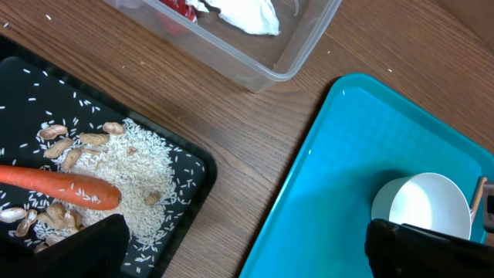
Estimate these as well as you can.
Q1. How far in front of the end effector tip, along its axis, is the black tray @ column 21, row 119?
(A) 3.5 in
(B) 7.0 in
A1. (B)

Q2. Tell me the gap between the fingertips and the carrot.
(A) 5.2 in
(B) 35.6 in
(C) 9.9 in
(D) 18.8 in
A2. (C)

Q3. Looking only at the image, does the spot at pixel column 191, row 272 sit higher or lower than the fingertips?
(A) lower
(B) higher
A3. (A)

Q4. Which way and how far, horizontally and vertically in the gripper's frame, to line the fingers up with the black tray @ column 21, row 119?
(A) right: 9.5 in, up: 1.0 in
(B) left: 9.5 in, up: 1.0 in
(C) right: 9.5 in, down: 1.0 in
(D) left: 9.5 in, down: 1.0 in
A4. (D)

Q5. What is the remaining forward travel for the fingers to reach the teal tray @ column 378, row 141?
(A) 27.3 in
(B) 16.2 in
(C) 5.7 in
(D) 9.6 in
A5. (D)

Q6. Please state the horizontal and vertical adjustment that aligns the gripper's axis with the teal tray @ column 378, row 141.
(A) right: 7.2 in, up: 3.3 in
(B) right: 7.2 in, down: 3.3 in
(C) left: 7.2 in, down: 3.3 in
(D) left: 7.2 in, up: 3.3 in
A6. (B)

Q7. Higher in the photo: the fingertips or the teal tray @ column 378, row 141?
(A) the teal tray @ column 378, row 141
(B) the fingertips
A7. (A)

